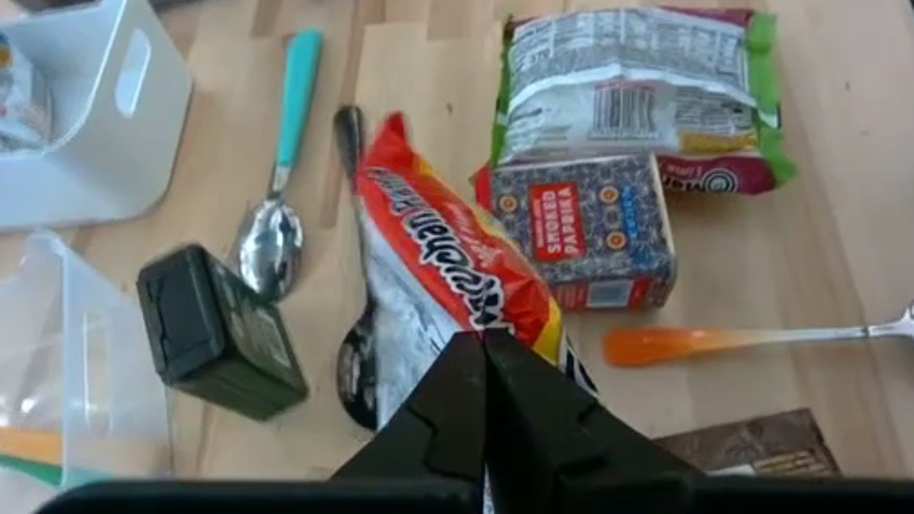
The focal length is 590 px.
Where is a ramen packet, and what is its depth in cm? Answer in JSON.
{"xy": [628, 80], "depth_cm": 27.9}
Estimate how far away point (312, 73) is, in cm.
38.1
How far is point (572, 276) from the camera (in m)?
0.248
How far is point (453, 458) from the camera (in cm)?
6.2
